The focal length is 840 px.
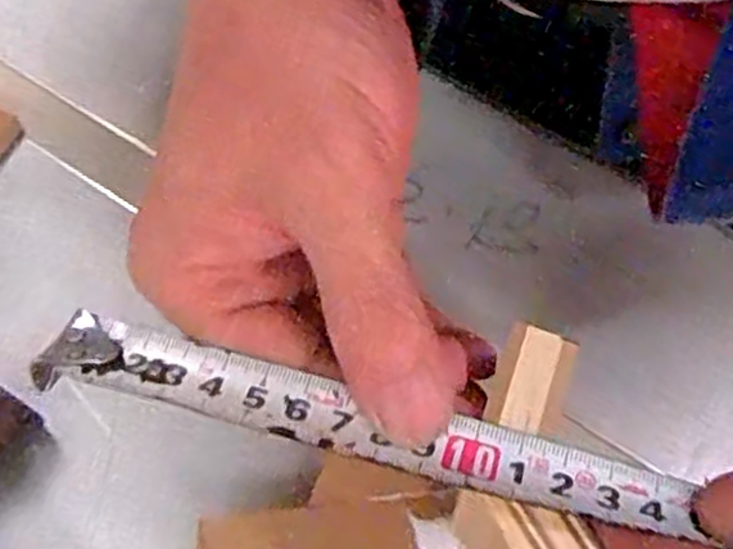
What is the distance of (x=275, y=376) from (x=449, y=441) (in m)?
0.043

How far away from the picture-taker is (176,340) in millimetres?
204

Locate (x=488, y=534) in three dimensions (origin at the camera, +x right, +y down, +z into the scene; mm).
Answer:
(38, 78, 260)

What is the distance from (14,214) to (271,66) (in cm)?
19.0

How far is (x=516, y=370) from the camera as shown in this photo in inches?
7.60

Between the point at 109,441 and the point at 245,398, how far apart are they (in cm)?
11.8

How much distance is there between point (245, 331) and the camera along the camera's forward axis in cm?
20.1

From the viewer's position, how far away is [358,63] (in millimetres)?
183

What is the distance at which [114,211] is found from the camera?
1.090ft

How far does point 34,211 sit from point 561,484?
0.780 ft

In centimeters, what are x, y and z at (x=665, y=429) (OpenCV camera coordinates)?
(10.3, 5.3, 28.8)

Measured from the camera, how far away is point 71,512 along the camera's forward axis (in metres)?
0.288

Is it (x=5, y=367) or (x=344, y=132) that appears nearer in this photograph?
(x=344, y=132)

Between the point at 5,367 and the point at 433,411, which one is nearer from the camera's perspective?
the point at 433,411

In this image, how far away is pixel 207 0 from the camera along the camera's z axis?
7.51 inches

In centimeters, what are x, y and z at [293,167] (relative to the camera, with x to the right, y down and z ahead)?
(-1.5, -2.3, 17.9)

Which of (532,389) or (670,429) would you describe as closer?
(532,389)

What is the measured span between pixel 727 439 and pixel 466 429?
5.44 inches

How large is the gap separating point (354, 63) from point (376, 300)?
0.052 m

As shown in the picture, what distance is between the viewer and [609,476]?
0.598ft

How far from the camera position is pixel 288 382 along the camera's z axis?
197mm
